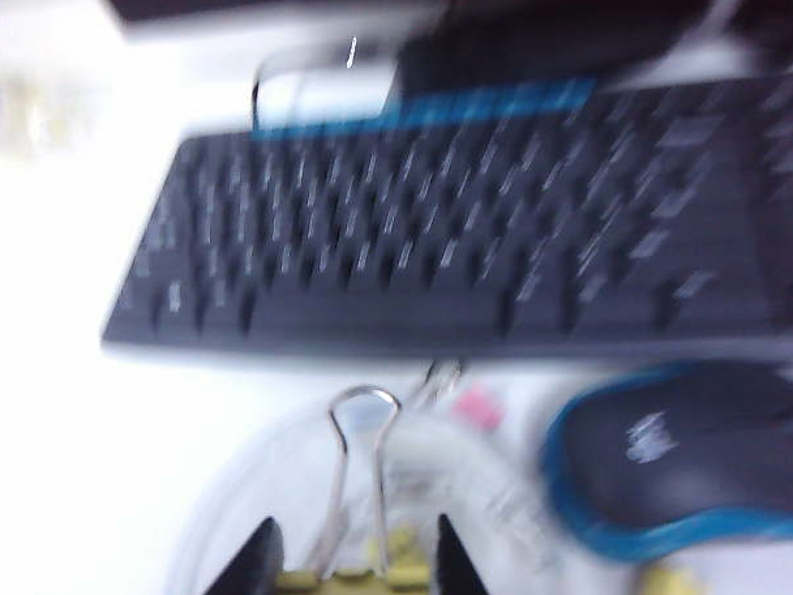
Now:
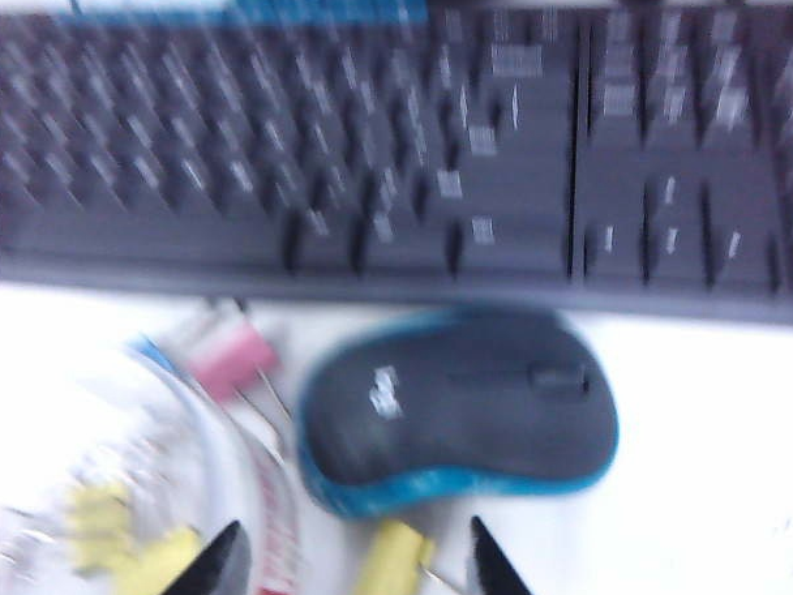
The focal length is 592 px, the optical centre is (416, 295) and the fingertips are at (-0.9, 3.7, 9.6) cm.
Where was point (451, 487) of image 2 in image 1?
[731, 529]
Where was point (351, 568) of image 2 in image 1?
out of view
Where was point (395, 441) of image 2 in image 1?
[676, 485]
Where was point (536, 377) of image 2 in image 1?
[787, 421]
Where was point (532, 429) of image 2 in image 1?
out of view
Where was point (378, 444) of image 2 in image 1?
[661, 488]
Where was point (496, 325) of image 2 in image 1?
[728, 373]
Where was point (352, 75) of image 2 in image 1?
[530, 158]
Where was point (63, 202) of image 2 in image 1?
[282, 287]
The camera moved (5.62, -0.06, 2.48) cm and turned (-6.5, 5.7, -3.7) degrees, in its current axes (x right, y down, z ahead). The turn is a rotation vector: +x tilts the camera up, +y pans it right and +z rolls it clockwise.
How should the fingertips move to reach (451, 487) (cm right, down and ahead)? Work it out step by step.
In image 1: (731, 529)
Lens distortion: small
Without the rotation = (731, 529) rotated by (6.5, -5.7, 3.7) degrees = (637, 462)
Parallax in x = 637 − 451 = 186 px
Pixels from centre = 637 − 416 = 221 px
Depth = (focal length × move right − pixels from centre × move ahead) / parallax = (592 × 5.62 − 221 × 2.48) / 186 = (3327.04 − 548.08) / 186 = 2778.96 / 186 = 14.9 cm
Right of the camera = (x − centre x) × depth / focal length = (451 − 416) × 14.9 / 592 = 0.9 cm
Down from the camera = (y − centre y) × depth / focal length = (487 − 295) × 14.9 / 592 = 4.8 cm
Offset = (right, down, depth) − fingertips = (0.9, 4.8, 14.9) − (-0.9, 3.7, 9.6) = (1.8, 1.1, 5.3) cm
Between the fingers? no
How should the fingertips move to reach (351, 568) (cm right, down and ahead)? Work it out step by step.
In image 1: out of view, so can't triangulate
Depth by eye ≈ 17.5 cm
Right of the camera = (x − centre x) × depth / focal length = (351 − 416) × 17.5 / 592 = -1.9 cm
Down from the camera = (y − centre y) × depth / focal length = (568 − 295) × 17.5 / 592 = 8.1 cm
Offset = (right, down, depth) − fingertips = (-1.9, 8.1, 17.5) − (-0.9, 3.7, 9.6) = (-1.0, 4.4, 7.9) cm
Between the fingers? no
